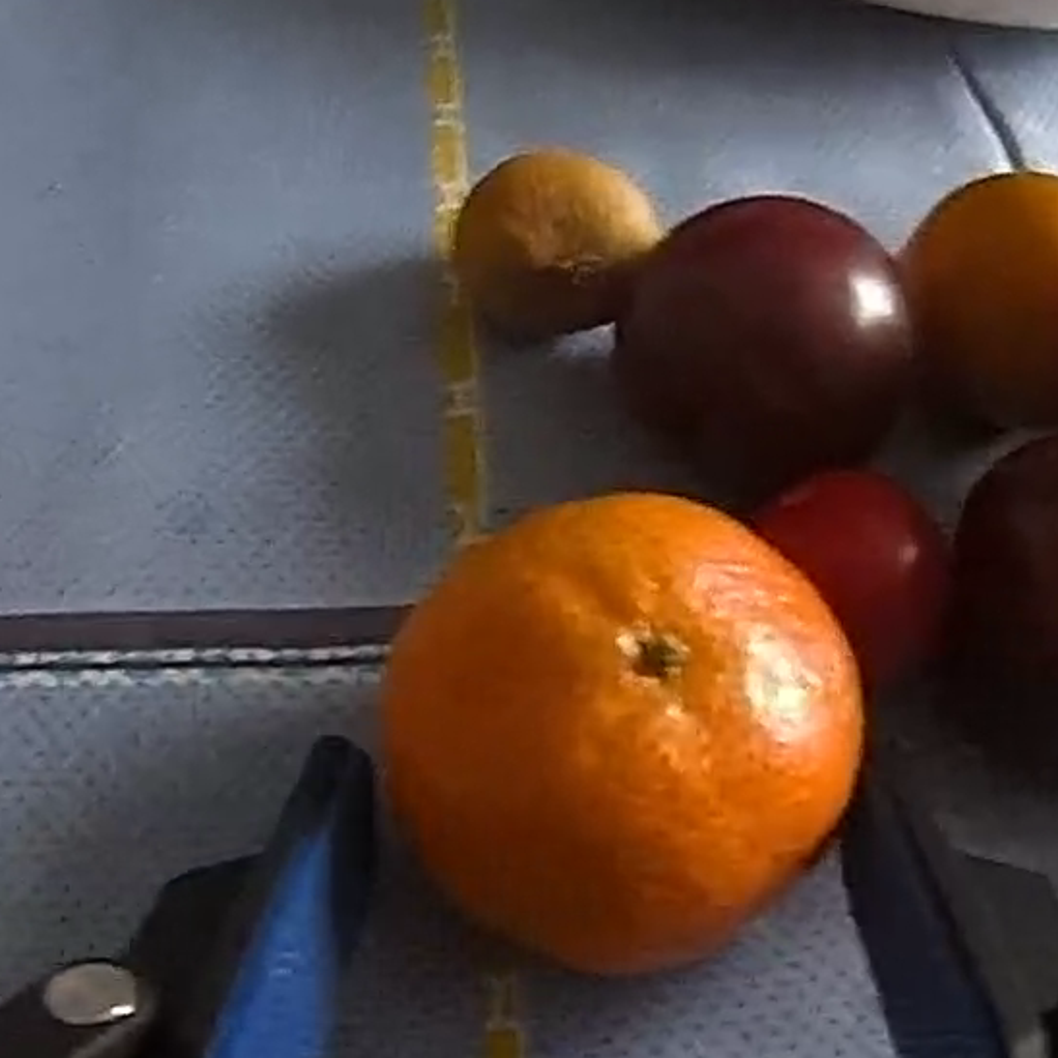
How wide is the orange at (625, 724) where the fingers would close on it? Reply in plain English.
The orange at (625, 724) measures 4.5 cm across.

Which sits further from the lens, the brown fruit at (550, 235) or the orange at (625, 724)? Reply in plain English.
Comparing how far the orange at (625, 724) and the brown fruit at (550, 235) are from the camera, the farther is the brown fruit.

